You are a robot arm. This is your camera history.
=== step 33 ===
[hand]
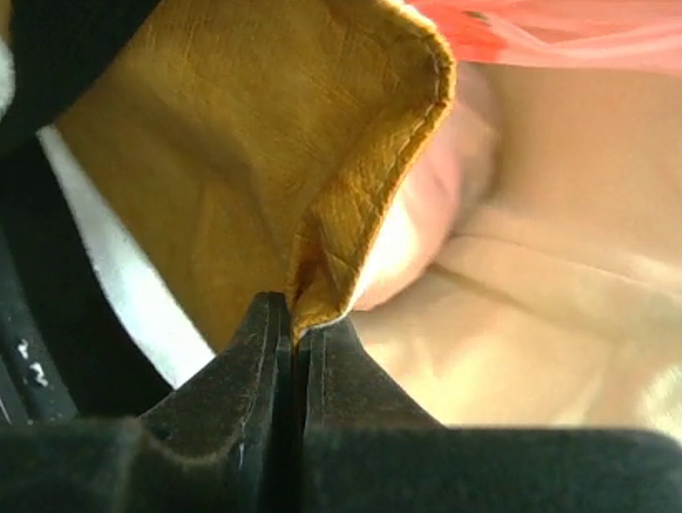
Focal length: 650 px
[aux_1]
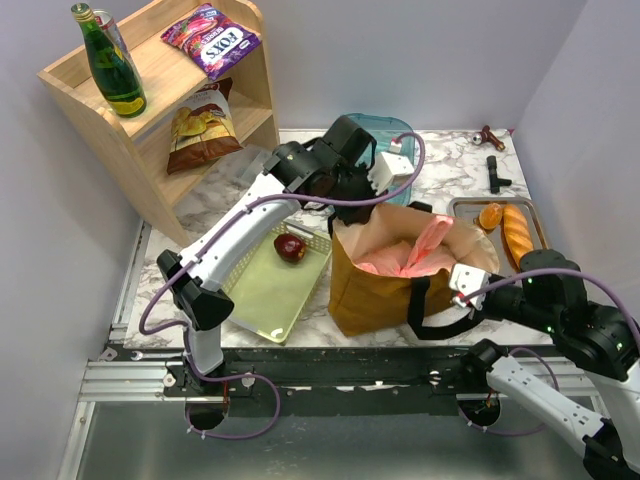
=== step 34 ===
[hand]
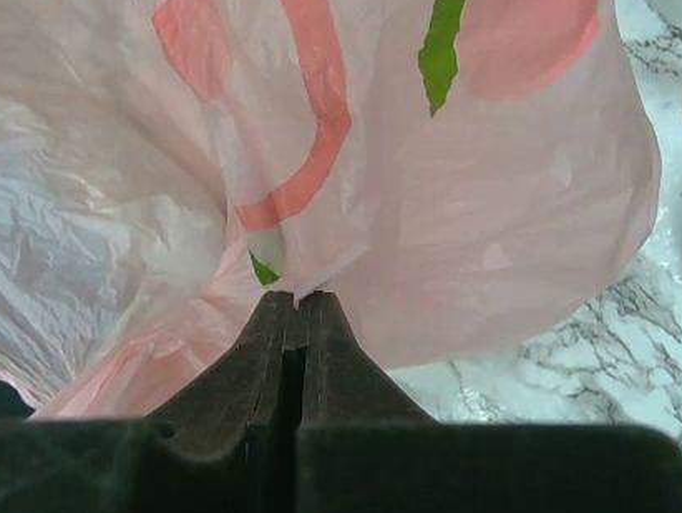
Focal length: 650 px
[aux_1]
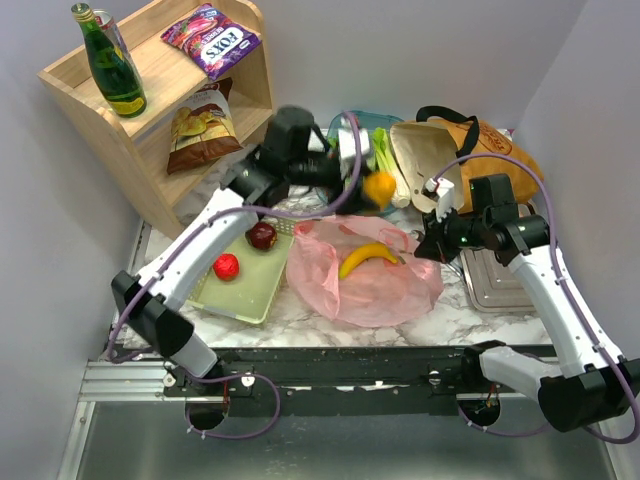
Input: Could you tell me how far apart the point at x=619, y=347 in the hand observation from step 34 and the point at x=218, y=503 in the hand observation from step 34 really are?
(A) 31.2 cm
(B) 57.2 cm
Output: A
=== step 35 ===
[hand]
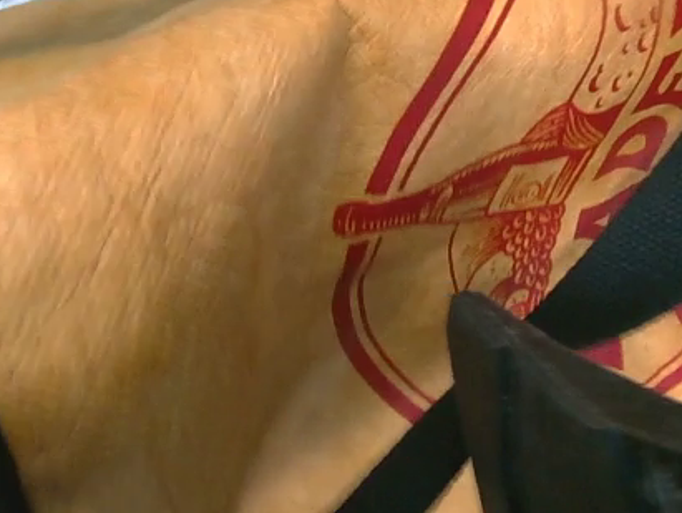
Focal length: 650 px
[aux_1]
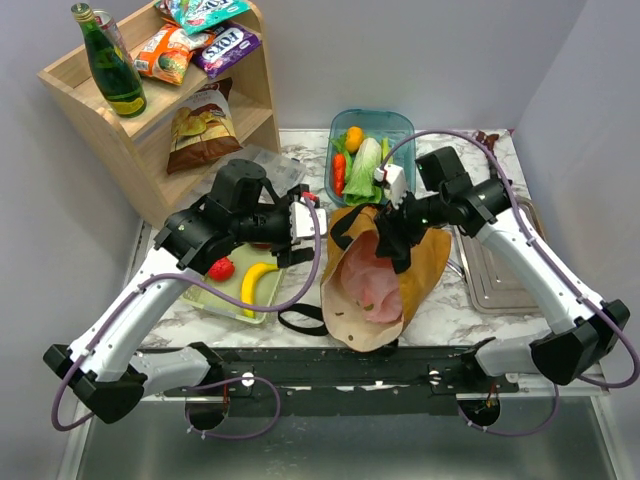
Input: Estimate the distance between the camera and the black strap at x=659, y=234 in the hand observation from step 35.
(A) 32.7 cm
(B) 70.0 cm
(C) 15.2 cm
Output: C
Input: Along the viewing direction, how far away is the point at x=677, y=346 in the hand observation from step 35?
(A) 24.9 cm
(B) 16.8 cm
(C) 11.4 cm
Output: B
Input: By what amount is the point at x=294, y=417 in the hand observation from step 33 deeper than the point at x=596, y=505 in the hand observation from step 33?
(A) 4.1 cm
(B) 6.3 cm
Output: B
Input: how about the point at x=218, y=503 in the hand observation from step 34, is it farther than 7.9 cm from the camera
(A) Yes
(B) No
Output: B
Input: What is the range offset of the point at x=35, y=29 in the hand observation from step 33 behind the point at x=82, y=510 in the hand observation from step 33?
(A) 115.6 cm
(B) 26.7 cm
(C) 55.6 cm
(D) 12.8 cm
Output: D
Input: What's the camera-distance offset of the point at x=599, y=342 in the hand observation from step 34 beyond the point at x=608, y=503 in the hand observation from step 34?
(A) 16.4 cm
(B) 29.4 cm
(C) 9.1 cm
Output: B
